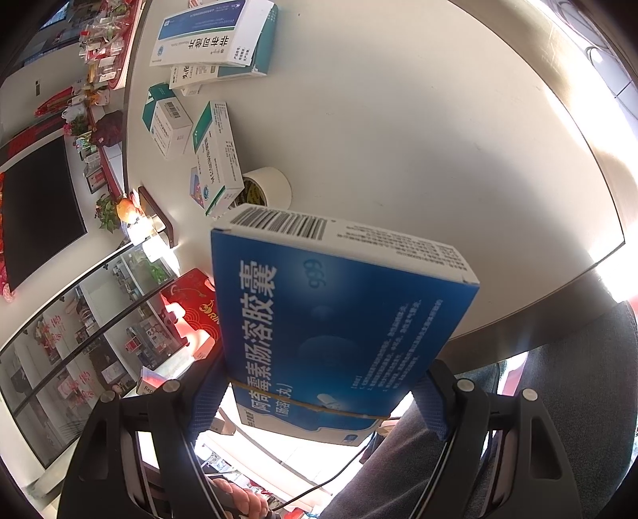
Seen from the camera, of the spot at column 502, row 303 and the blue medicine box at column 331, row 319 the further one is the spot at column 502, row 303.
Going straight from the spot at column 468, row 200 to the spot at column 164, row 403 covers 19 centimetres.
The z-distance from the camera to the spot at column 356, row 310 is 7 centimetres.
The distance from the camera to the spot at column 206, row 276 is 42 centimetres.
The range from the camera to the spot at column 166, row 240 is 44 centimetres.
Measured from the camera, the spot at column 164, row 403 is 6 centimetres away.
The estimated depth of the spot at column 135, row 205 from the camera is 49 centimetres.
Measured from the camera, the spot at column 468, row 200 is 13 centimetres away.
